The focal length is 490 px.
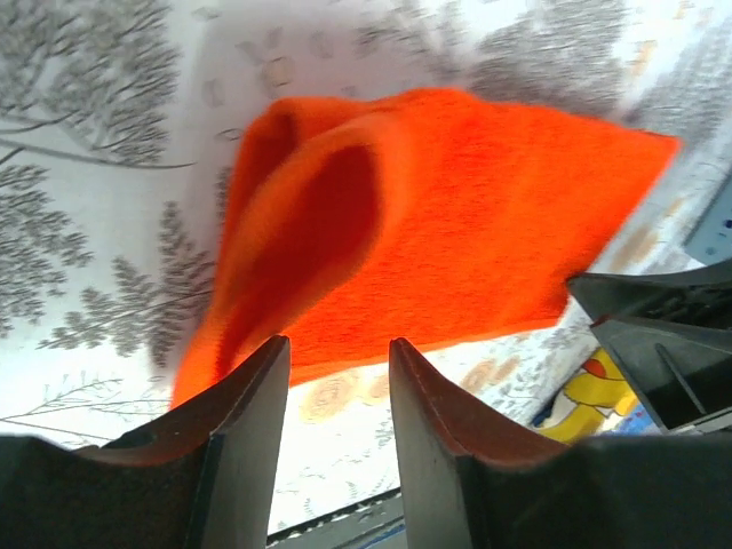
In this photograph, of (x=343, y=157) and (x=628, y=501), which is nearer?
(x=628, y=501)

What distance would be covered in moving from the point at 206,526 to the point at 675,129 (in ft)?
1.20

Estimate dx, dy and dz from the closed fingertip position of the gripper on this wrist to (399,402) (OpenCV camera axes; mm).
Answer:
(16, 9, -34)

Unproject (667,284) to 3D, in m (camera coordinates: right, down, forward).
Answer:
(0.184, 0.006, 0.306)

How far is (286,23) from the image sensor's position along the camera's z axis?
124 millimetres

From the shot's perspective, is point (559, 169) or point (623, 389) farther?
point (623, 389)

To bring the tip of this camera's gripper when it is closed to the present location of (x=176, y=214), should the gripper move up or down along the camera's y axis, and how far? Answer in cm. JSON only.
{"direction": "up", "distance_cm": 3.8}

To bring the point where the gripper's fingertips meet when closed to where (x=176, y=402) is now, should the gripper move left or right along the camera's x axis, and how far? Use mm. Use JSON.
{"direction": "left", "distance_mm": 57}

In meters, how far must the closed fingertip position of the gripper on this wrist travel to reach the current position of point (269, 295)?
0.03

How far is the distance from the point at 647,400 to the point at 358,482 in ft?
0.61

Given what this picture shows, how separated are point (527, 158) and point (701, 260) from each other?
407 millimetres

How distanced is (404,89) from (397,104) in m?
0.02

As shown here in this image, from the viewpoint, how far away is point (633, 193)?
0.891 feet

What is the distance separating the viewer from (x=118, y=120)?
0.11 meters

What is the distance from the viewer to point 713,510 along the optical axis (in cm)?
3.2

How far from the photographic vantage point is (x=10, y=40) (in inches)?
3.61

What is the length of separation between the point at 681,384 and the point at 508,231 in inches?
5.88

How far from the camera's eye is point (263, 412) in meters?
0.10

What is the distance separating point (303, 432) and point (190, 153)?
0.538 feet

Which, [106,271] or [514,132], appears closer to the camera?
[106,271]

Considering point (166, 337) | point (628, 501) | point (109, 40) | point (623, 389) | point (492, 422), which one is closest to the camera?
point (628, 501)

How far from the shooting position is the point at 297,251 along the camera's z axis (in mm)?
146

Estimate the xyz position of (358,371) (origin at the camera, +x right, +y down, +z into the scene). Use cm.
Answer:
(-0.4, 4.8, 24.6)

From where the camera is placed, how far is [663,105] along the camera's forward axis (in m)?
0.29

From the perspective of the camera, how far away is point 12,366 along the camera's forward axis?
12.9cm

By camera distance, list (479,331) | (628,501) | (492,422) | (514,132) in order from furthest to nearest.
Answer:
1. (479,331)
2. (514,132)
3. (492,422)
4. (628,501)

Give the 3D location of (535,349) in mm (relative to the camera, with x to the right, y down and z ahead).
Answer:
(137, 60, 401)
